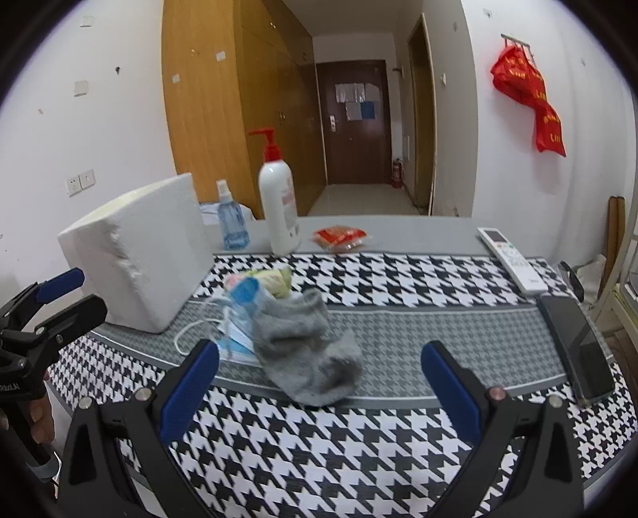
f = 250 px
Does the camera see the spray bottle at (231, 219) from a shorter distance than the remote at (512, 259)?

No.

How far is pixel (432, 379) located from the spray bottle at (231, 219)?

Around 395 mm.

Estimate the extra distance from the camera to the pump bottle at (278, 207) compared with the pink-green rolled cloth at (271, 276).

Around 69 mm.

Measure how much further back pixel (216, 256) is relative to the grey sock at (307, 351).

Around 221 mm.

